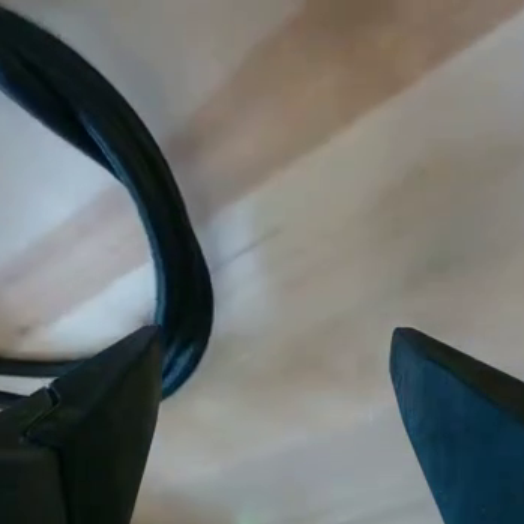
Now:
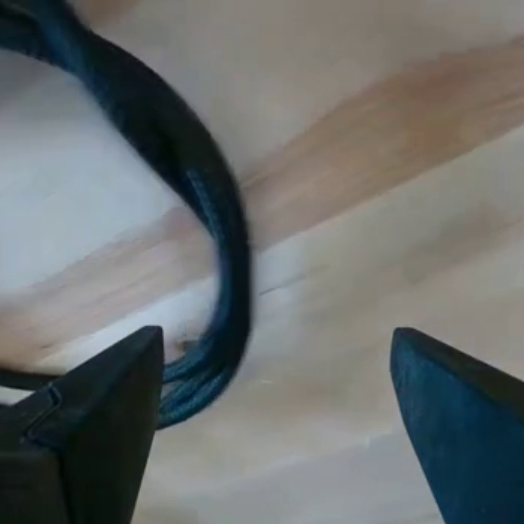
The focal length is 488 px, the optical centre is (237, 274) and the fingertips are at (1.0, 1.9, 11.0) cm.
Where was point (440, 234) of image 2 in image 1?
[402, 182]
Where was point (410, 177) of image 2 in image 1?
[354, 121]
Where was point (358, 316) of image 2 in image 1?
[333, 281]
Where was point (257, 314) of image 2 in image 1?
[217, 291]
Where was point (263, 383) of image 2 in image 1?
[243, 359]
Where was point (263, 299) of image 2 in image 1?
[221, 273]
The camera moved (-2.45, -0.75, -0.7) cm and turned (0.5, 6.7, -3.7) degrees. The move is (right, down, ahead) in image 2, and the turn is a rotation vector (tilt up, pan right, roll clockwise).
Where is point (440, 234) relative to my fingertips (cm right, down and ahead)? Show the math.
Match in image 1: (402, 182)
Lens distortion: small
Without the rotation = (402, 182) rotated by (-0.5, -6.7, 3.7) degrees = (346, 198)
Disparity in x = 346 − 440 = -94 px
Pixels from centre = 346 − 237 = 109 px
Depth = (focal length × move right − pixels from centre × move ahead) ÷ disparity = (488 × (-2.45) − 109 × (-0.7)) ÷ (-94) = (-1195.6 − (-76.3)) ÷ (-94) = -1119.3 ÷ (-94) = 11.9 cm
Right of the camera = (x − centre x) × depth ÷ focal length = (440 − 237) × 11.9 ÷ 488 = 5.0 cm
Down from the camera = (y − centre y) × depth ÷ focal length = (234 − 274) × 11.9 ÷ 488 = -1.0 cm
Offset = (right, down, depth) − fingertips = (5.0, -1.0, 11.9) − (1.0, 1.9, 11.0) = (4.0, -2.9, 0.9) cm
Would closing now pinch that exact spot? no
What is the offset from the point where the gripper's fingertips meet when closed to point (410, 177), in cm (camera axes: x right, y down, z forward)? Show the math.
Match in image 1: (354, 121)
Lens distortion: small
Without the rotation = (354, 121) rotated by (-0.5, -6.7, 3.7) degrees = (304, 135)
Disparity in x = 304 − 410 = -106 px
Pixels from centre = 304 − 237 = 67 px
Depth = (focal length × move right − pixels from centre × move ahead) ÷ disparity = (488 × (-2.45) − 67 × (-0.7)) ÷ (-106) = (-1195.6 − (-46.9)) ÷ (-106) = -1148.7 ÷ (-106) = 10.8 cm
Right of the camera = (x − centre x) × depth ÷ focal length = (410 − 237) × 10.8 ÷ 488 = 3.8 cm
Down from the camera = (y − centre y) × depth ÷ focal length = (177 − 274) × 10.8 ÷ 488 = -2.1 cm
Offset = (right, down, depth) − fingertips = (3.8, -2.1, 10.8) − (1.0, 1.9, 11.0) = (2.8, -4.0, -0.2) cm
Would closing now pinch that exact spot? no
